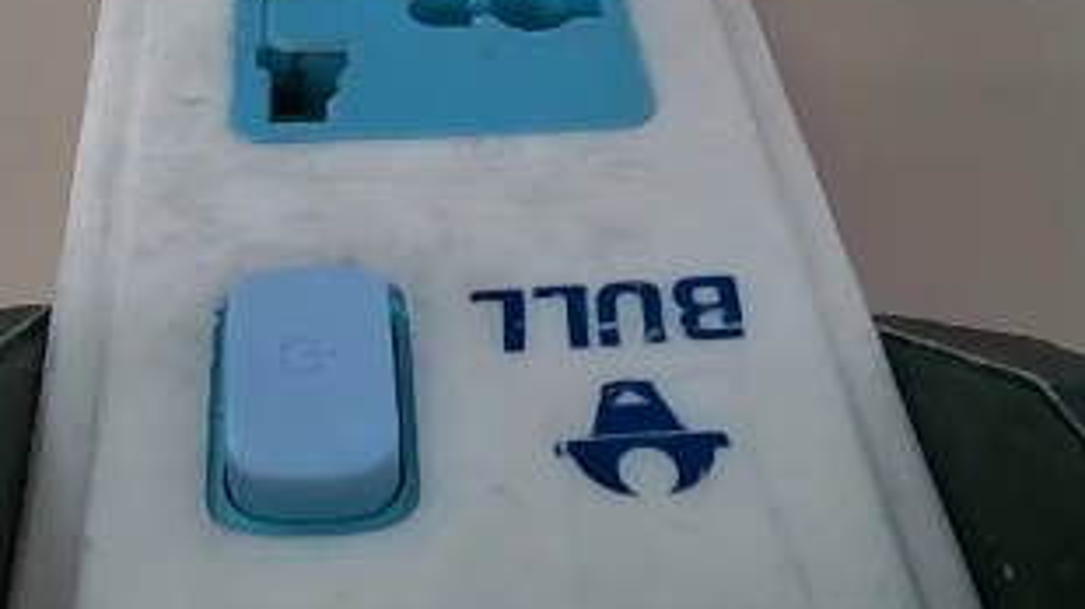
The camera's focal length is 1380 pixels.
If the wrist turned the camera away from the blue switch, would it be turning right or left? Right
Splitting the image down the middle and listing items per half, on which half's list, left or right, does the blue switch not appear? Right
